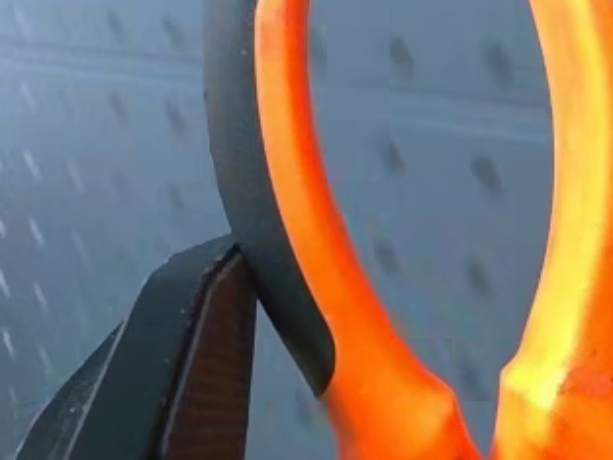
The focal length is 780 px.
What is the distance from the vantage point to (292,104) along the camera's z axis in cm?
8.7

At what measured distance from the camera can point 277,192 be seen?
8.6 centimetres

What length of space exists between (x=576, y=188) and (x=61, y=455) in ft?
0.197

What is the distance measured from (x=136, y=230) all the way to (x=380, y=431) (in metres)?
0.149

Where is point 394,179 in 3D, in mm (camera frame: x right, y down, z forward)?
(20, -11, 169)

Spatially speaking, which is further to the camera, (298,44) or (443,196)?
(443,196)

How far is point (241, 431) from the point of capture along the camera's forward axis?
8.9cm

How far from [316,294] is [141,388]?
0.078ft

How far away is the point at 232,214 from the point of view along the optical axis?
90 mm

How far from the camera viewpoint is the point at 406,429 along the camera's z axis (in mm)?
86

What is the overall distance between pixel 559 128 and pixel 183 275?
4.7 cm

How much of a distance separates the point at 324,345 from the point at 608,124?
0.041 meters

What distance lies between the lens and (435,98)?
15.7cm

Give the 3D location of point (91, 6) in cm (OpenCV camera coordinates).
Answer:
(-5.8, -6.1, 21.1)

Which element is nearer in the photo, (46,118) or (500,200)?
(500,200)

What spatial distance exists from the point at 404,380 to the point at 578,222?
27 mm

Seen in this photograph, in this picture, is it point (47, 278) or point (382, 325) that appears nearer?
point (382, 325)

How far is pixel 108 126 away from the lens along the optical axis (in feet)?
0.720

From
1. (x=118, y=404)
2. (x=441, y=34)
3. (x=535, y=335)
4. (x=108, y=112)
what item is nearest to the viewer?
(x=118, y=404)

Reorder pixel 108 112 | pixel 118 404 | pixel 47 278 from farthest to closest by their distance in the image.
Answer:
1. pixel 47 278
2. pixel 108 112
3. pixel 118 404

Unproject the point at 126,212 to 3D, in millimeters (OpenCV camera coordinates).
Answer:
(-50, -5, 223)

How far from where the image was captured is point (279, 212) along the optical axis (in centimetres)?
8.6

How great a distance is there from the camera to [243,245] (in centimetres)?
8.9
